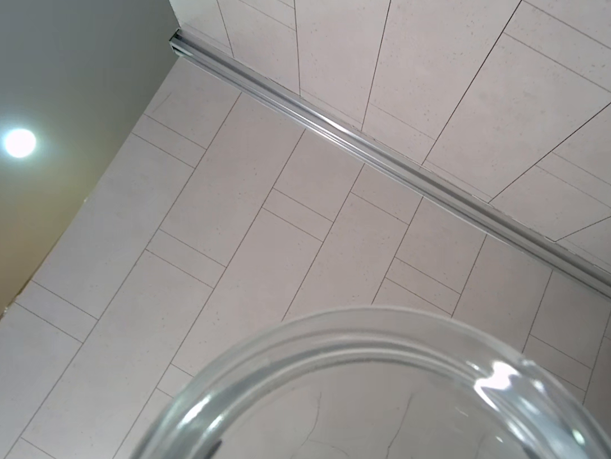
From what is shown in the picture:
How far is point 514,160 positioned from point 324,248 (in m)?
0.332

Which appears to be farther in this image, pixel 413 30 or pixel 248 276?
pixel 248 276

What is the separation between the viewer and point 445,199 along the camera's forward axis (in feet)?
2.097

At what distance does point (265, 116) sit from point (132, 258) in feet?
1.052

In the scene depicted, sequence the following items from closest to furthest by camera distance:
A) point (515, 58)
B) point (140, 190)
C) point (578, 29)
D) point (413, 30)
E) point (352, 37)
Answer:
point (578, 29)
point (515, 58)
point (413, 30)
point (352, 37)
point (140, 190)

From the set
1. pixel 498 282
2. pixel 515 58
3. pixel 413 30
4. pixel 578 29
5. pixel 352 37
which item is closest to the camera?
pixel 578 29

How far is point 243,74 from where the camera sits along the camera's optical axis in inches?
27.71

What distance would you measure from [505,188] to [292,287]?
1.254 ft

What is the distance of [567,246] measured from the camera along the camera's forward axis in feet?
1.966

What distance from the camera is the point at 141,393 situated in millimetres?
636

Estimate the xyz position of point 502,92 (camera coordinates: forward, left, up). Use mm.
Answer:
(412, -233, 150)

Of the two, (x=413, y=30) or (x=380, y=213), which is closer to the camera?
(x=413, y=30)

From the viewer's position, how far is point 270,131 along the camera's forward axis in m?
0.707

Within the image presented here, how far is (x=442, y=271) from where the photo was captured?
631 mm

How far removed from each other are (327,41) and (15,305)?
623 millimetres

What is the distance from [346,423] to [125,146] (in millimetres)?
723

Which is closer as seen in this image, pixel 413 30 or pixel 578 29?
pixel 578 29

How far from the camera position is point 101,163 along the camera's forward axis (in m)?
0.708

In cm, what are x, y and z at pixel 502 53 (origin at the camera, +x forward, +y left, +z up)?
(37.0, -21.0, 17.4)

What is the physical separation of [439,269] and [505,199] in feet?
0.518

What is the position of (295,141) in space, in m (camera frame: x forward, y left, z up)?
(0.699, 0.014, 0.148)

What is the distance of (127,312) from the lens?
666 mm

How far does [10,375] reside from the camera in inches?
26.01
